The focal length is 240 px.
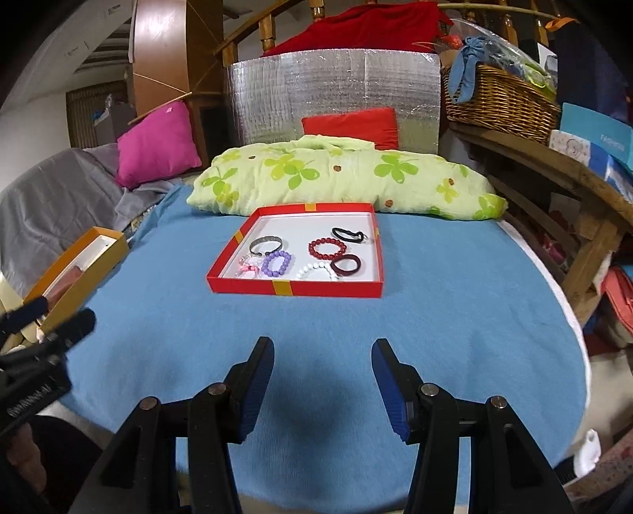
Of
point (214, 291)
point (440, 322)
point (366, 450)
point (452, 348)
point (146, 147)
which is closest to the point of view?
point (366, 450)

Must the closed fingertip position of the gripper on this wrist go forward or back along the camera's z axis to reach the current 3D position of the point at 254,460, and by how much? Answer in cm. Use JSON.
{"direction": "forward", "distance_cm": 6.2}

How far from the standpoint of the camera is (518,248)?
1.385 feet

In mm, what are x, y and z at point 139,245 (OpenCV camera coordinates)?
(-517, -96, 551)

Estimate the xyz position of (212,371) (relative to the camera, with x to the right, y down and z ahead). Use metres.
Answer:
(-0.133, 0.113, 0.264)

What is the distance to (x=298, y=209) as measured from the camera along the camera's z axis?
54.6 centimetres

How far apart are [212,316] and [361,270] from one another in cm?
23.9

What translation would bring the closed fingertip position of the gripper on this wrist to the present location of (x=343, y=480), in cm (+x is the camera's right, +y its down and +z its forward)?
(2.1, 15.7, 4.5)

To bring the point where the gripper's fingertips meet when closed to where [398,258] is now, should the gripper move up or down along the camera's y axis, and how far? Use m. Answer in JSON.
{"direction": "up", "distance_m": 0.072}

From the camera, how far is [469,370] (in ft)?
0.76

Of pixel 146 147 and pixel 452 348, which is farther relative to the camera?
pixel 146 147

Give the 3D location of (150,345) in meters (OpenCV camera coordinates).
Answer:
(-0.258, 0.100, 0.293)

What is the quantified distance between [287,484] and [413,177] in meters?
0.59

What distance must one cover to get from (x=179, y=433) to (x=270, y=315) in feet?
0.86

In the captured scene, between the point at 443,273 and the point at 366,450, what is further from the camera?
the point at 443,273

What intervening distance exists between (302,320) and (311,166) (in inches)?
15.42

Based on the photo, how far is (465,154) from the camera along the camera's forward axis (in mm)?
911

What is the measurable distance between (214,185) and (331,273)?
1.404 feet

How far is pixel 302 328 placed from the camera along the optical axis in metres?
0.30

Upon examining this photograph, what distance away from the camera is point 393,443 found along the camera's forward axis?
0.19 m

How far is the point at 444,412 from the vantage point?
6.3 cm

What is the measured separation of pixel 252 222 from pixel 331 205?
0.18m

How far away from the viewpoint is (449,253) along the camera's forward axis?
415 mm

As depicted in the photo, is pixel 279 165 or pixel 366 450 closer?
pixel 366 450

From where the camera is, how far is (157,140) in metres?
0.69

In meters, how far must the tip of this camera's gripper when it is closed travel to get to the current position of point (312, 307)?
0.20

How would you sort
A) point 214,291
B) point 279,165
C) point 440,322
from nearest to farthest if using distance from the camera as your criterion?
1. point 440,322
2. point 214,291
3. point 279,165
